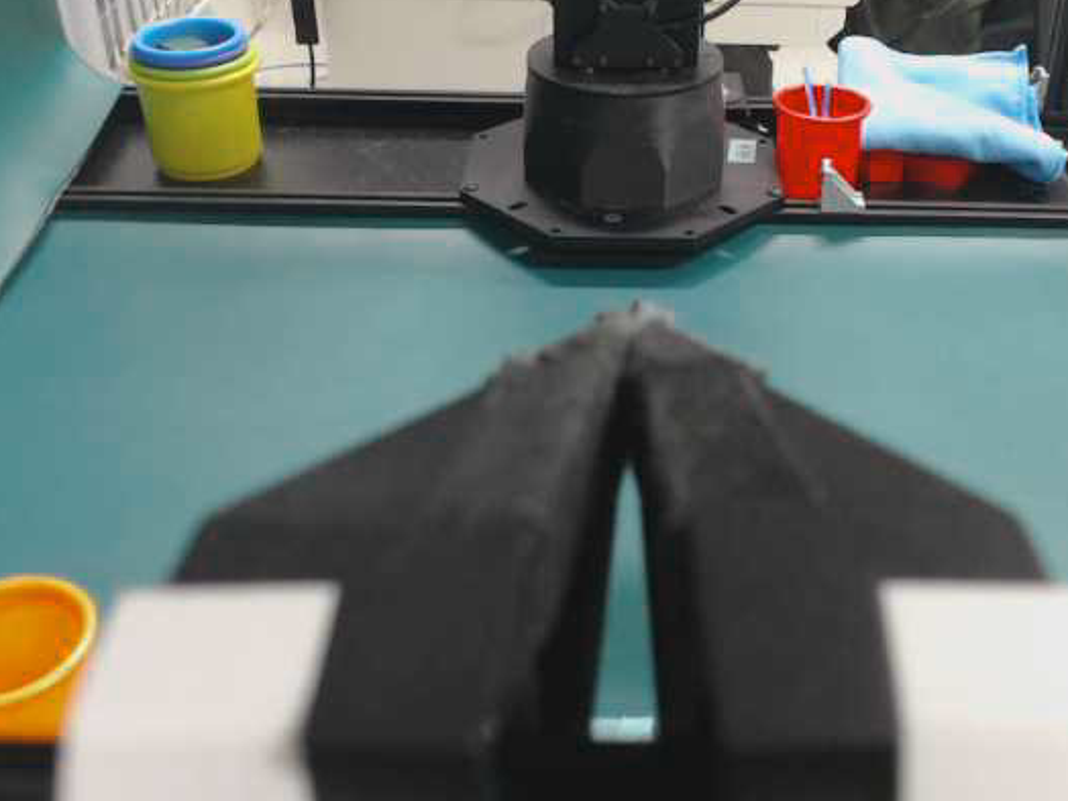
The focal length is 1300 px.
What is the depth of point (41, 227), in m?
0.704
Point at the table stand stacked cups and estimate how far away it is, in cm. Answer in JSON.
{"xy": [194, 92], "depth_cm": 73.0}
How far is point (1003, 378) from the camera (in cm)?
61.2
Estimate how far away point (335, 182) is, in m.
0.765
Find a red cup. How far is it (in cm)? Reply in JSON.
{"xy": [820, 141], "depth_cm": 73.3}
